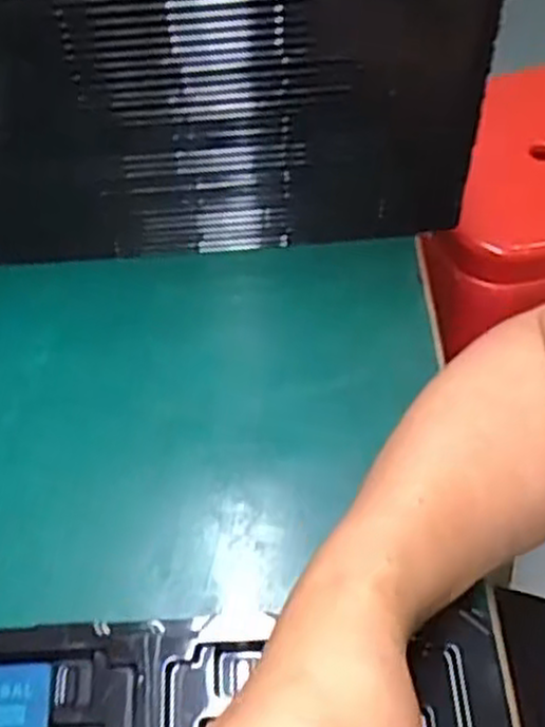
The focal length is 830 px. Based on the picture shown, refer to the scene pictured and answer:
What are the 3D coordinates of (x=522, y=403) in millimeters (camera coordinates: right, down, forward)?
(107, 18, 358)

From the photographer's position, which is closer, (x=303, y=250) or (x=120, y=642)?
(x=120, y=642)

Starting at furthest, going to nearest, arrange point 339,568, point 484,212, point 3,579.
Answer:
1. point 484,212
2. point 3,579
3. point 339,568

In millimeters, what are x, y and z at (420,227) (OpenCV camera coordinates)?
(91, -82, 525)

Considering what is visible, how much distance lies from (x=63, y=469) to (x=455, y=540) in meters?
0.222

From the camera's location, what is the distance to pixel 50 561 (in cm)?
40.1

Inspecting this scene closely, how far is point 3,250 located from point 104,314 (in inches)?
3.19

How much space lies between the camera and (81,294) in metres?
0.514

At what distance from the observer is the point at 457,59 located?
0.441 metres

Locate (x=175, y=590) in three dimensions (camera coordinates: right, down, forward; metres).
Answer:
(-0.046, 0.109, 0.389)

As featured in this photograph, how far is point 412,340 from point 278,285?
0.090m

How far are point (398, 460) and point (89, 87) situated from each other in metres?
0.256

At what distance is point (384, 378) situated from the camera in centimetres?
47.6

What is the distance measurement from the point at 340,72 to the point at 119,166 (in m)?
0.131

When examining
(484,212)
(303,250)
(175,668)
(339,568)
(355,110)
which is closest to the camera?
(339,568)

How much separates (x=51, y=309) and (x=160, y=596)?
20.2 cm

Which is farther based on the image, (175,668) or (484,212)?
(484,212)

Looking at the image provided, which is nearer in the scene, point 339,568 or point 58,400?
point 339,568

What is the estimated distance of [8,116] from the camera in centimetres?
45.6

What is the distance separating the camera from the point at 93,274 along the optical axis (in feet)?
1.722

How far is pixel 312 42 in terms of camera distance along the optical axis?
0.430 m

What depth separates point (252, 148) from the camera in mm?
476

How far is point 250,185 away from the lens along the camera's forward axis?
49.5 centimetres
